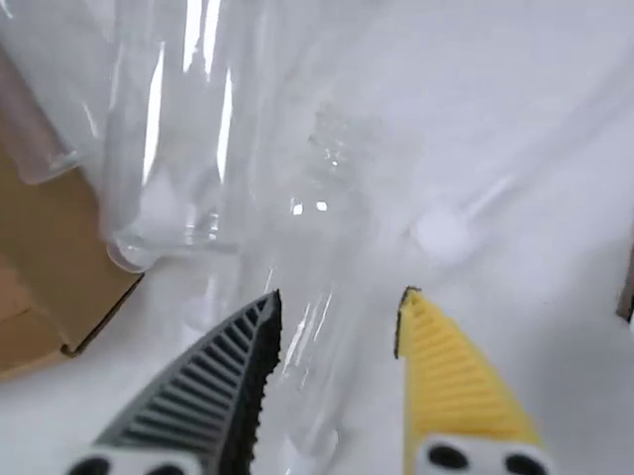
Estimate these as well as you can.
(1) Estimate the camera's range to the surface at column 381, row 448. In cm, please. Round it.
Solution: That's 22 centimetres.
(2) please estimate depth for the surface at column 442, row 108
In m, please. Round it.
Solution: Around 0.16 metres.
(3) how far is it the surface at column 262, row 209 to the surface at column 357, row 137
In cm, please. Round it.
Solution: 5 centimetres or so.
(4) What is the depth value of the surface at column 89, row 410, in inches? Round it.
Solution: Roughly 9 inches.
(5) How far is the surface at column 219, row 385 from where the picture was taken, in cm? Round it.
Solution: About 10 centimetres from the camera.
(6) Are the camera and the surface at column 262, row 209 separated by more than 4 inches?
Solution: yes
